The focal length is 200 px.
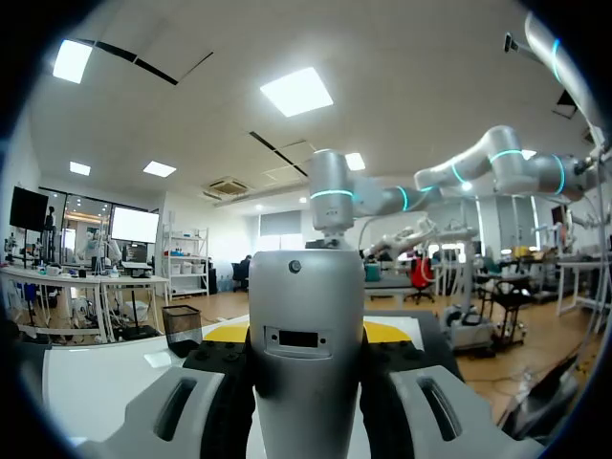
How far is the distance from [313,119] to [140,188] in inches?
176.23

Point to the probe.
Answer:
(306, 363)

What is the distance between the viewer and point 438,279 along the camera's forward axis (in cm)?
393.7

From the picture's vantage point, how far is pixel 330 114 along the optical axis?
211.6cm

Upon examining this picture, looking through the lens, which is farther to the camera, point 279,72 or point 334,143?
point 334,143

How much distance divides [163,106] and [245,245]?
4.856 metres

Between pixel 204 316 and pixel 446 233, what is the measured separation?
3.565 metres

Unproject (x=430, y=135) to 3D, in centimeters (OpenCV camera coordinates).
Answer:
(172.9, -145.4, 227.2)

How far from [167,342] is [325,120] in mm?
2618

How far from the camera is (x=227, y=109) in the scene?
1883 mm

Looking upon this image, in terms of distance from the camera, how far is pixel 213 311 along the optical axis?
325.4cm

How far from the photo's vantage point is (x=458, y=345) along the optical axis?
51.90 inches

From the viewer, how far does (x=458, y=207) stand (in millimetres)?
3972

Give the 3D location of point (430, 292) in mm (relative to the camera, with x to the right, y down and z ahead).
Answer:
(2835, 1316, 4046)

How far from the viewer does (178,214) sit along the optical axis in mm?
4351

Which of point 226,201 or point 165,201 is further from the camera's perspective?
point 226,201

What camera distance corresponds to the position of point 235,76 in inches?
56.01

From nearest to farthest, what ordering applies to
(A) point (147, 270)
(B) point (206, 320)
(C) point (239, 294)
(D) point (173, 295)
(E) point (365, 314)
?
(E) point (365, 314)
(A) point (147, 270)
(B) point (206, 320)
(D) point (173, 295)
(C) point (239, 294)
